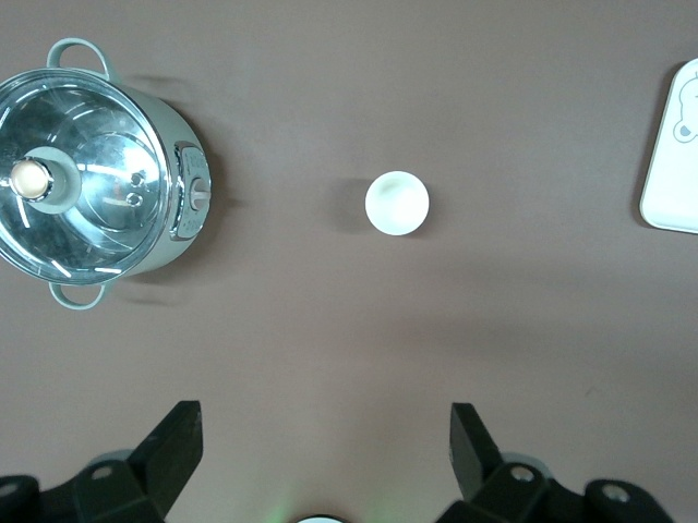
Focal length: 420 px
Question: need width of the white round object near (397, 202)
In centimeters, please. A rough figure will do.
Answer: 8 centimeters

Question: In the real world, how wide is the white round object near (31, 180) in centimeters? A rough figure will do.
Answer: 4 centimeters

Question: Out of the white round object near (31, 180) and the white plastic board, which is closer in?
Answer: the white round object

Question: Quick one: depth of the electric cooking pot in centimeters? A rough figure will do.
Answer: 55 centimeters

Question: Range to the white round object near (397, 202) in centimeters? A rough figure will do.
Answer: 52 centimeters

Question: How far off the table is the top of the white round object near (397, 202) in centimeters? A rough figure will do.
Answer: 8 centimeters

